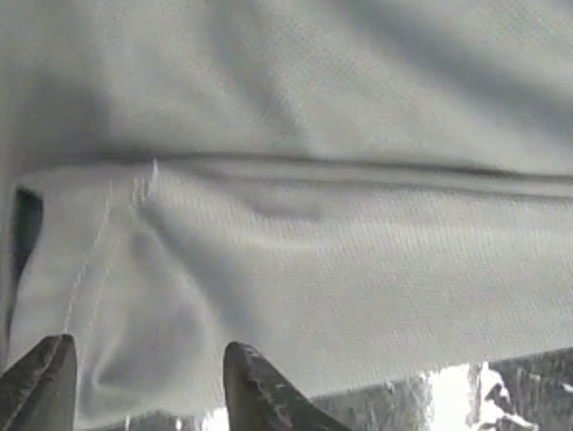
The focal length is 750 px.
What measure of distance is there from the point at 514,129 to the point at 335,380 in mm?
89

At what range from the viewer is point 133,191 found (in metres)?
0.190

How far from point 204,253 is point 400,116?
6.3cm

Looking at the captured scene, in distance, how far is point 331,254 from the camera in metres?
0.217

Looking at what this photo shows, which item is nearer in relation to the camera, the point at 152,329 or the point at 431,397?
the point at 152,329

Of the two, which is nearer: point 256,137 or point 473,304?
point 256,137

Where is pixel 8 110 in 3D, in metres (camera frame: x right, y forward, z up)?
(-0.066, 0.172, 0.025)

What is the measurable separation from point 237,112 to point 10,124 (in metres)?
0.056

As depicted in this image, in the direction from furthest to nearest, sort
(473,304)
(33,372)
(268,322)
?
(473,304)
(268,322)
(33,372)

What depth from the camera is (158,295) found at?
8.04 inches

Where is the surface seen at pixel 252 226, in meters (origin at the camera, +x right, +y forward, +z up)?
(-0.009, 0.205, -0.003)

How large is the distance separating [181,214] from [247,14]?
0.053 meters

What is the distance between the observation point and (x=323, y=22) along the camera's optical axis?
18.9 cm

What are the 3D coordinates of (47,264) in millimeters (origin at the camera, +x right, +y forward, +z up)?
(-63, 190, -13)

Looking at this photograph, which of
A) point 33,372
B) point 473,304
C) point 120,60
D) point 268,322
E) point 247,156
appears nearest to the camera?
point 33,372

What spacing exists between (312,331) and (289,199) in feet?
0.146

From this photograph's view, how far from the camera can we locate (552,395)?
26.8cm

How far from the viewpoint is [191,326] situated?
212 millimetres

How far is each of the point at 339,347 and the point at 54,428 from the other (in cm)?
13.0

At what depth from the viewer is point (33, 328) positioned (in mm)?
196

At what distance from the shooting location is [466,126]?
0.214 meters

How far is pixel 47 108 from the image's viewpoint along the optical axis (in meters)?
0.175
